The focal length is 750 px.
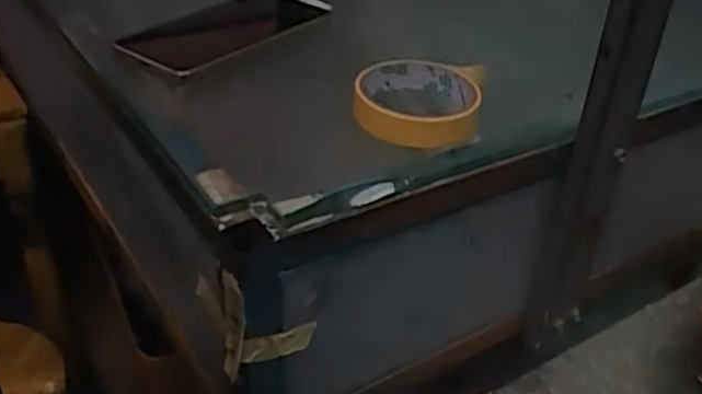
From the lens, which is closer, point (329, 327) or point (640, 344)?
point (329, 327)

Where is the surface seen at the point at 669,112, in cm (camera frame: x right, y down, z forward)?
(25.4, -6.8, 57.7)

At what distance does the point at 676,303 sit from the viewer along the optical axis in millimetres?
719

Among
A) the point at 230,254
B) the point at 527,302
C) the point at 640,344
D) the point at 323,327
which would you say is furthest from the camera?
the point at 640,344

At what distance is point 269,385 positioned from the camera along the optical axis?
0.471m

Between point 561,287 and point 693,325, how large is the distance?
7.05 inches

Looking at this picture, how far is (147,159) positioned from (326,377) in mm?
186

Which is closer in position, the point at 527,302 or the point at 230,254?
the point at 230,254

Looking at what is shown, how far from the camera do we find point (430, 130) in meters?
0.465

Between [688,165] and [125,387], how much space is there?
73.3 cm

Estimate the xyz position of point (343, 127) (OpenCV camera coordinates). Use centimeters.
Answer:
(-0.5, -5.6, 60.7)

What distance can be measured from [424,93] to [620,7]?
151mm

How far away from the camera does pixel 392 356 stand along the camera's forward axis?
0.534 m

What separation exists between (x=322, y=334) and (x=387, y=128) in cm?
13.6

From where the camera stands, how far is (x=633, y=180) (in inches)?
23.50

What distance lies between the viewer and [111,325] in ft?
3.166

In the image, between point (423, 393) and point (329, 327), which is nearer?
point (329, 327)

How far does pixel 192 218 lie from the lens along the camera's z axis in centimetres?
45.2

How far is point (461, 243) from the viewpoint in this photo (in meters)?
0.521

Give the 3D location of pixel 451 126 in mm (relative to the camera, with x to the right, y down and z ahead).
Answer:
(64, -44, 469)

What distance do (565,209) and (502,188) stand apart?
0.080 meters

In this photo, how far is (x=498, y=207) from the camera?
0.519m

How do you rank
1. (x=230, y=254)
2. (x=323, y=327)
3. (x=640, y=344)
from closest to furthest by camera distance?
(x=230, y=254)
(x=323, y=327)
(x=640, y=344)
